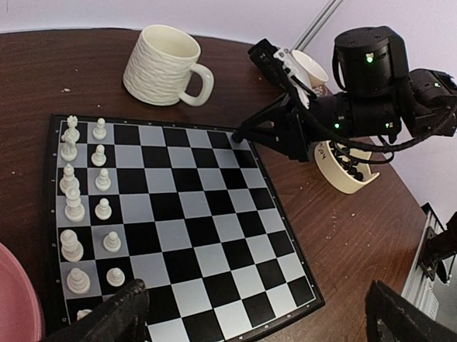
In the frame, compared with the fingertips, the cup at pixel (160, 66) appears higher.
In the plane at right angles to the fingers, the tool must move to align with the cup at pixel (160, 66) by 124 millimetres left and 75 millimetres up.
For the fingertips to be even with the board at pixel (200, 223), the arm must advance 152 millimetres.
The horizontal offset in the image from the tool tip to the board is 60 millimetres left.
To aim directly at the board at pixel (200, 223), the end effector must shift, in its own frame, down.
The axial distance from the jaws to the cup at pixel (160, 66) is 264 millimetres.
